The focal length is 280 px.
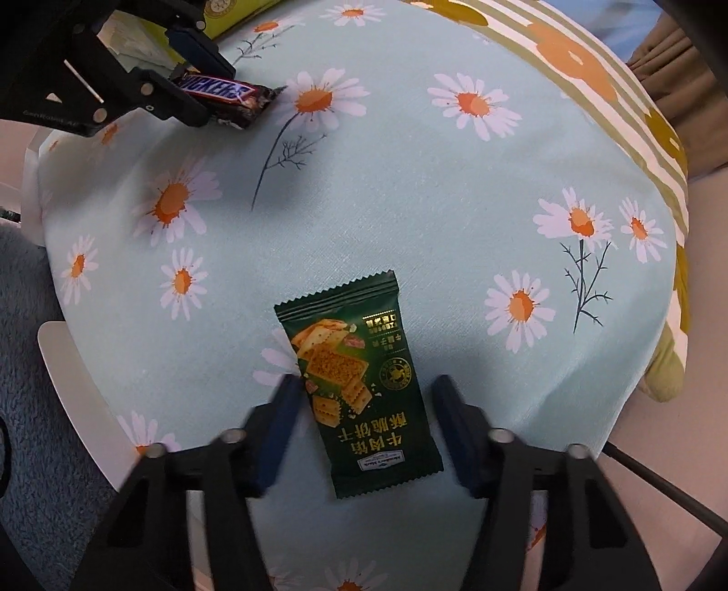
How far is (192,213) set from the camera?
0.125 m

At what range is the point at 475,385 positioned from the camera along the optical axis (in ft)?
0.395

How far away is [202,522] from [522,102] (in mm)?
338

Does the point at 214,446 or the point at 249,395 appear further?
the point at 249,395

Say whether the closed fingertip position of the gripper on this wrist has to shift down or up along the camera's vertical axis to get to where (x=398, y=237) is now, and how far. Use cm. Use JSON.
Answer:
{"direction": "up", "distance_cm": 7.0}

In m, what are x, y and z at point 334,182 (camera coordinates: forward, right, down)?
(0.125, -0.014, -0.062)

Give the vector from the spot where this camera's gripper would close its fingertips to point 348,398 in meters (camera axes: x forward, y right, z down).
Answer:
(-0.018, -0.008, 0.000)

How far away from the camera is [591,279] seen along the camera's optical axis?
0.122 metres

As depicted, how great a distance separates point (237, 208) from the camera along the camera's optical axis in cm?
12.5

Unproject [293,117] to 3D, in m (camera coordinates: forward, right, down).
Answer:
(0.127, -0.040, -0.108)

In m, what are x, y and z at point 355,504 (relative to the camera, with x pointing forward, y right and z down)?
(0.116, -0.005, 0.097)

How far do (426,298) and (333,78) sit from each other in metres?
0.145

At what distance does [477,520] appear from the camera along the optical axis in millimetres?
115

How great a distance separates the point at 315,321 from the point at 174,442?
0.361ft

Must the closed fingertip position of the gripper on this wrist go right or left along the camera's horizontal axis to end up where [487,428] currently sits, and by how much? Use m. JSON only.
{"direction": "right", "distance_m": 0.040}

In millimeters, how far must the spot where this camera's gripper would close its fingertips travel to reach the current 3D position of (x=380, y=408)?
18

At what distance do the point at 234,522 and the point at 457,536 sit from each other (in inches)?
5.29

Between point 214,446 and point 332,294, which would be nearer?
point 214,446

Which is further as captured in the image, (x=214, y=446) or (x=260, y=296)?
(x=260, y=296)

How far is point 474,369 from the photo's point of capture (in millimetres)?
121

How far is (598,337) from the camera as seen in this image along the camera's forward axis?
119mm

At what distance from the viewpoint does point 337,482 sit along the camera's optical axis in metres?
0.113

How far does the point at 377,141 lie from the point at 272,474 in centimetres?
15.3

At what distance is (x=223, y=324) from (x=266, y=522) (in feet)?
0.365

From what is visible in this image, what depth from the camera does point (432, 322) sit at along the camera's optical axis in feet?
0.401
